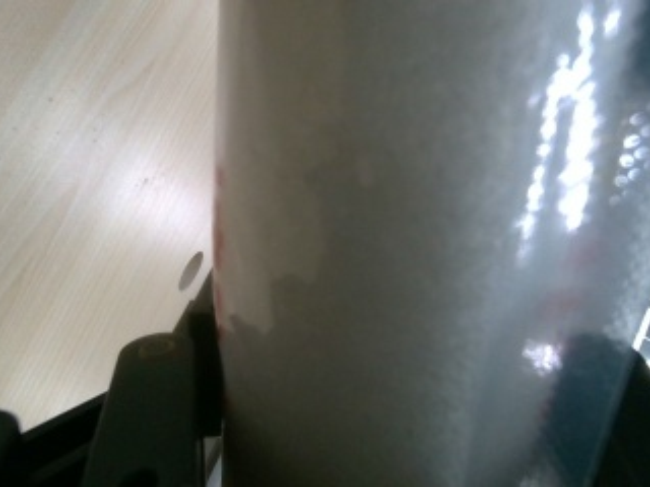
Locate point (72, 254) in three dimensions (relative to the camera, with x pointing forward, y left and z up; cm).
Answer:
(26.8, 15.7, -0.7)

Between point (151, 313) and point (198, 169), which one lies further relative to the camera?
point (151, 313)

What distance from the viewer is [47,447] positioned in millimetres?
63

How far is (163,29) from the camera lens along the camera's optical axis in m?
0.254

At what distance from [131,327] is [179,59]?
25.2 centimetres

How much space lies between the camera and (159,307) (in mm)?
463

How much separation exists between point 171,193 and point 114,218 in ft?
0.246

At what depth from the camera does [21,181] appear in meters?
0.201

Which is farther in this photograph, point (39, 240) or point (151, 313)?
point (151, 313)

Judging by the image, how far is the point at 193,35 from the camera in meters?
0.289

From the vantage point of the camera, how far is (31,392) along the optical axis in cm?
29.4

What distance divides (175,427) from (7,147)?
0.612 feet

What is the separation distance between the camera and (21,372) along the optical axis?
10.67 inches

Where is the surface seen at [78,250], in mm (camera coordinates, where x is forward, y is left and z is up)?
(272, 156, -4)

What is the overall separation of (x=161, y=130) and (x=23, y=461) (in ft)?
0.908

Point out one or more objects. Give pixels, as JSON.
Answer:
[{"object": "bag", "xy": [449, 252]}]

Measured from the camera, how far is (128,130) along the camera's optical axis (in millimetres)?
267
